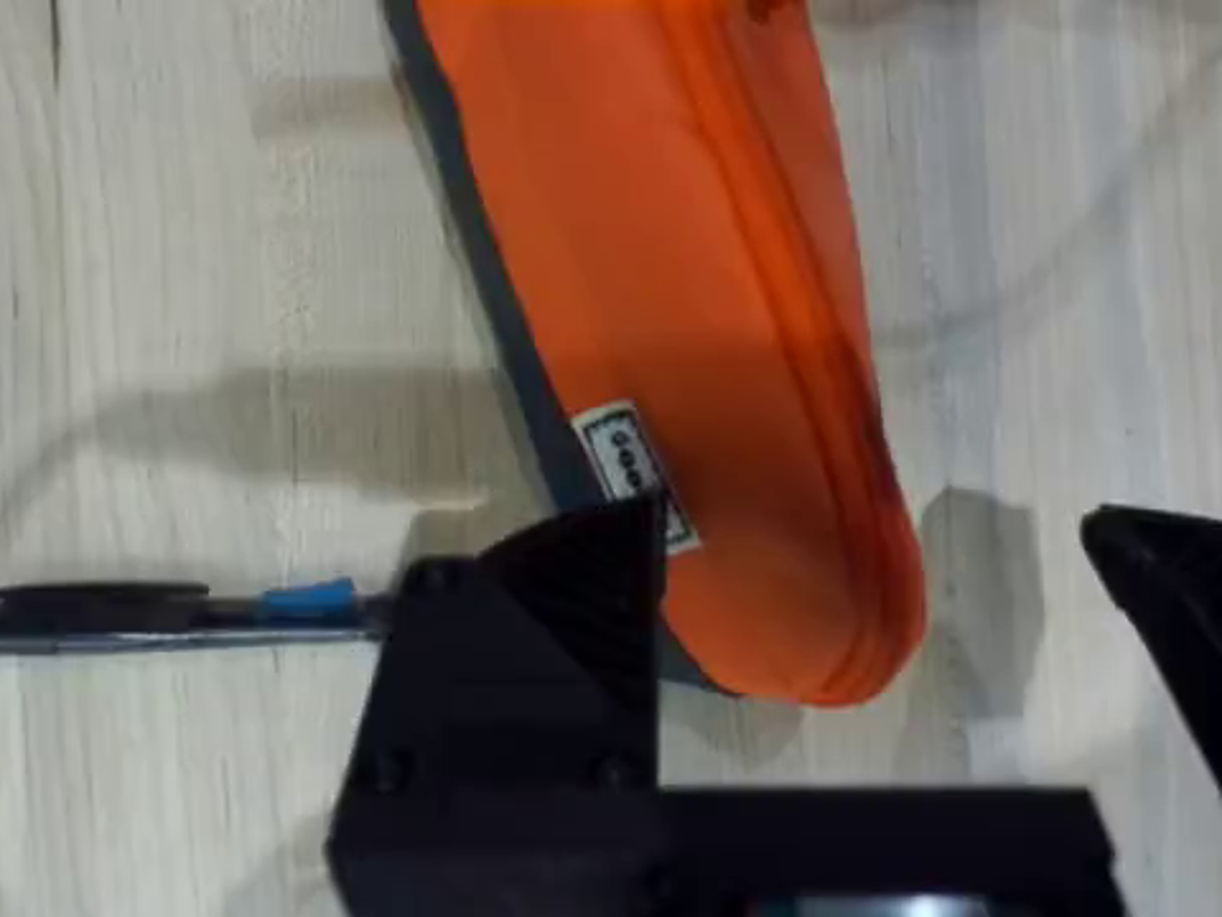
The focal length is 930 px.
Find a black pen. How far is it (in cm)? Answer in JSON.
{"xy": [47, 620], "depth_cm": 21.8}
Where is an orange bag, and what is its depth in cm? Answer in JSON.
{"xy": [630, 118], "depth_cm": 20.0}
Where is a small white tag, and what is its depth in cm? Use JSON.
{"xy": [630, 469], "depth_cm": 21.4}
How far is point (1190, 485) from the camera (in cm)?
28.9
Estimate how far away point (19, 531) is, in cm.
22.5
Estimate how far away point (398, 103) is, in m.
0.24
